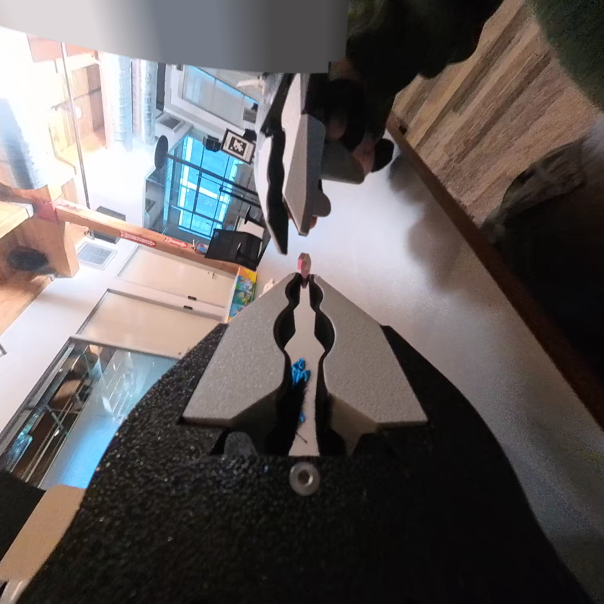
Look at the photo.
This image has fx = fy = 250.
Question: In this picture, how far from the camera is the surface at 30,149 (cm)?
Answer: Estimated at 219.6 centimeters.

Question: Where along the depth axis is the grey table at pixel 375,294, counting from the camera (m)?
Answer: Approximately 0.203 meters.

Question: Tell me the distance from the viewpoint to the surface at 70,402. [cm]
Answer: 324.7 centimeters from the camera.

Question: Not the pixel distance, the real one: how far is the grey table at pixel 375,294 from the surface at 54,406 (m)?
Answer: Best guess: 4.503 meters.

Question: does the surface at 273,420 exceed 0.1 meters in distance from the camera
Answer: no

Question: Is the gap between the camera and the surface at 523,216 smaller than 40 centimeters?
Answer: yes

